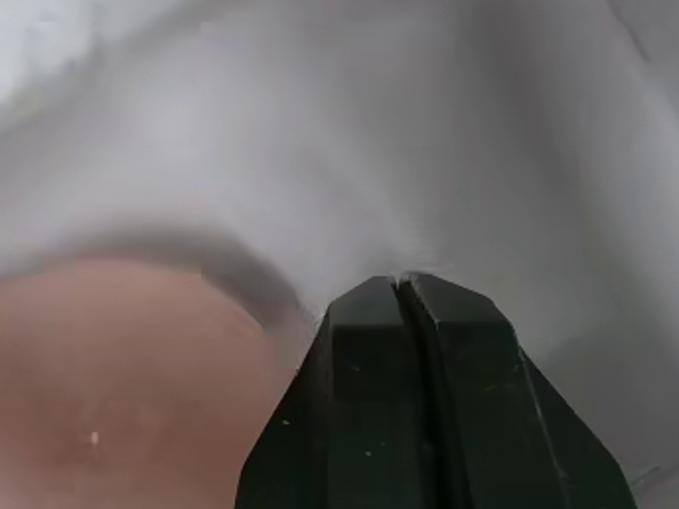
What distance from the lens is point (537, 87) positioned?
12.4cm

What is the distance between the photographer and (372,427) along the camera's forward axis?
0.065 m

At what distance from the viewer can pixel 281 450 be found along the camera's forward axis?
0.066 metres

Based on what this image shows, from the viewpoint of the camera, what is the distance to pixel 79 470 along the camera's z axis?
8.6 cm

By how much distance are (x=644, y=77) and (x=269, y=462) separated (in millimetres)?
95

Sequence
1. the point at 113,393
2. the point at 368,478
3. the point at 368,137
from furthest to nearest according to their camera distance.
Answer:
the point at 368,137, the point at 113,393, the point at 368,478

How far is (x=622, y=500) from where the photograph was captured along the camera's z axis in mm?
62

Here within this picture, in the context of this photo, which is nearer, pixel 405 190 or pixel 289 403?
pixel 289 403

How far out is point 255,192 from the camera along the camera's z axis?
11.4cm

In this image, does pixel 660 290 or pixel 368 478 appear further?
pixel 660 290

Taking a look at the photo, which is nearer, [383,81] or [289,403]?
[289,403]

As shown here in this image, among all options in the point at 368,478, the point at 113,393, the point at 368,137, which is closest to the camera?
the point at 368,478

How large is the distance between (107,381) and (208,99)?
0.045 meters

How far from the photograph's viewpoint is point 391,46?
119 millimetres

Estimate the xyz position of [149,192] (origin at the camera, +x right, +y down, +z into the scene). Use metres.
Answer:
(-0.027, -0.009, 0.111)

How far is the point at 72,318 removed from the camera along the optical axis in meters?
0.090

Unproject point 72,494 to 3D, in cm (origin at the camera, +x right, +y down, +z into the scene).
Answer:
(-3.0, 2.6, 8.6)

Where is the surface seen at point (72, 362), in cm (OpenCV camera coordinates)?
(-3.1, 1.2, 8.9)

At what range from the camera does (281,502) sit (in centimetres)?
6.1

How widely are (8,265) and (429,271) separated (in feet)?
0.197

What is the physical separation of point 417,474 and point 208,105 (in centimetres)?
7.0

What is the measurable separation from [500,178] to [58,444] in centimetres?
7.4
